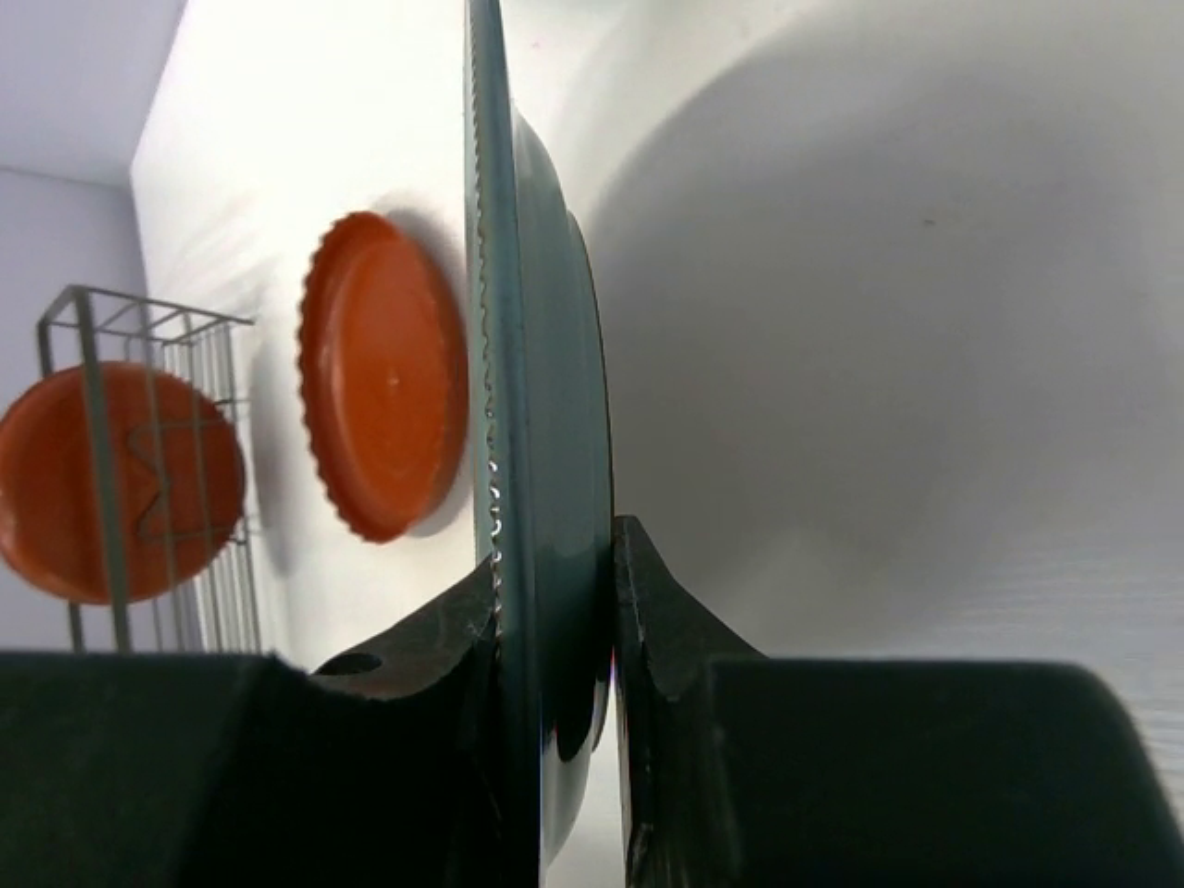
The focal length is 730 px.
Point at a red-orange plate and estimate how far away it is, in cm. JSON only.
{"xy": [383, 365], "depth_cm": 39.8}
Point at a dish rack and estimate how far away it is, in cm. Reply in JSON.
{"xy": [219, 618], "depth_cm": 68.5}
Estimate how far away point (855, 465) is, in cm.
19.9
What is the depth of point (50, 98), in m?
0.694
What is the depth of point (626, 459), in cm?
26.4
